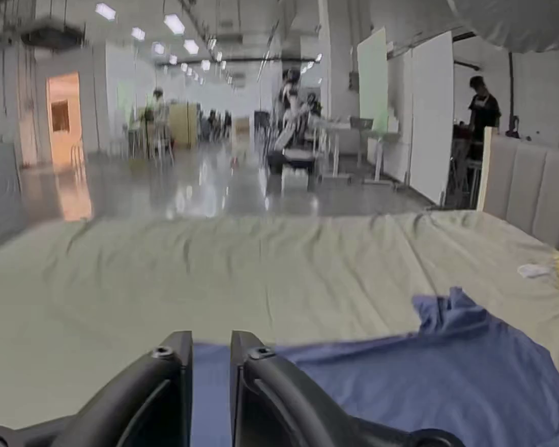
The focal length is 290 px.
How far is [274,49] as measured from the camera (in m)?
6.680

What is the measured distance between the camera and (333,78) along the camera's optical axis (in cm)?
543.6

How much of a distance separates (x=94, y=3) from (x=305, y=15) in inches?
208.29

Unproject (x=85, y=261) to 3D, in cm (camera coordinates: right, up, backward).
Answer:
(-52.3, -11.3, -66.4)

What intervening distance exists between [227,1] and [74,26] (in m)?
3.980

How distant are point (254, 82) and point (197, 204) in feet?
16.558

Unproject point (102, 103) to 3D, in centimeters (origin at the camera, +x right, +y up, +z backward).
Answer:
(-401.6, 284.4, -546.5)

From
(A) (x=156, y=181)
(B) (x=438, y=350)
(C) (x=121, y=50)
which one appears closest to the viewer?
(B) (x=438, y=350)

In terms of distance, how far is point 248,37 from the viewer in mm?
6536

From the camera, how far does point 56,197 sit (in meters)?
3.186

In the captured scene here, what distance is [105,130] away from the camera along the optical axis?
5.678m

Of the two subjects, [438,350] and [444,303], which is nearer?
[438,350]

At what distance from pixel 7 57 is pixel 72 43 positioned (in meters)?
1.777

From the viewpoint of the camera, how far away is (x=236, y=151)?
6186 mm

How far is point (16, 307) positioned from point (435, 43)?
144.45 inches

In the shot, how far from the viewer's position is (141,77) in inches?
245.72

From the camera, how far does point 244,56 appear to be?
670.6 centimetres

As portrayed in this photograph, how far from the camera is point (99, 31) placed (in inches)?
206.46

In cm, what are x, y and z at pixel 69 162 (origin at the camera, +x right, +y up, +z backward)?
(-482.0, 142.6, -540.5)

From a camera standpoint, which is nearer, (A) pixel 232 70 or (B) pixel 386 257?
(B) pixel 386 257

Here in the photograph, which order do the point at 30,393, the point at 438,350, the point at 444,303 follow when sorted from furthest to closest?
the point at 444,303 → the point at 438,350 → the point at 30,393

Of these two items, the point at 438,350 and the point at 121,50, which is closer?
the point at 438,350

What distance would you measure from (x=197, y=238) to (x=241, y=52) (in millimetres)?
7366
